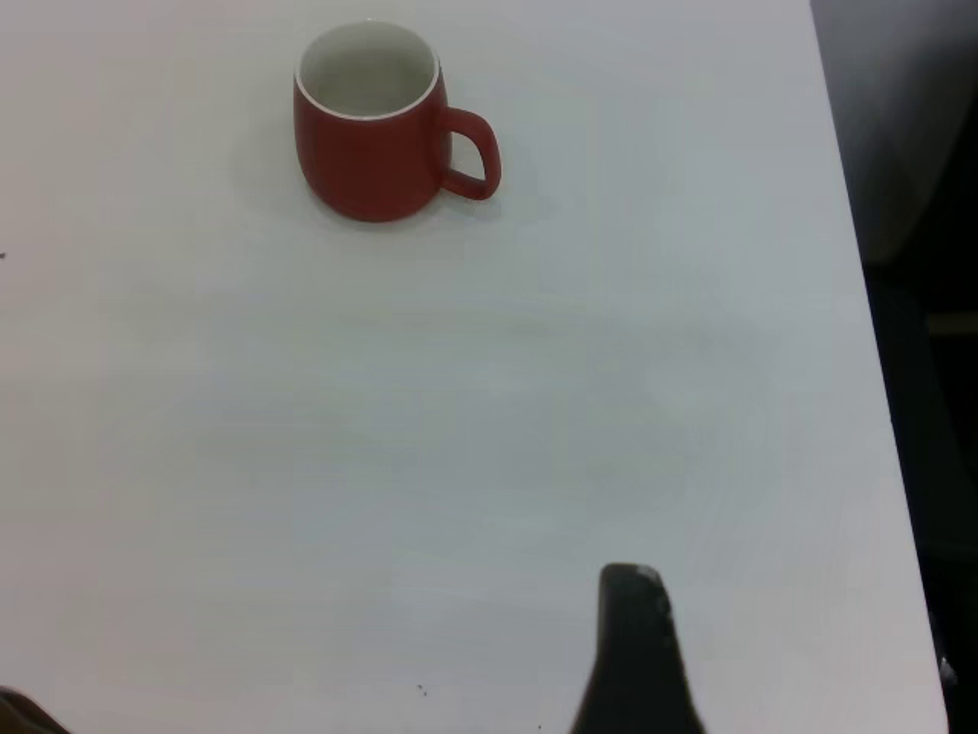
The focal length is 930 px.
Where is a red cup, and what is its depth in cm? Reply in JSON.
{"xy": [373, 123], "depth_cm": 50.8}
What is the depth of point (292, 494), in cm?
49.8
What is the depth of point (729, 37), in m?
0.68
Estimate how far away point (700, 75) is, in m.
0.66
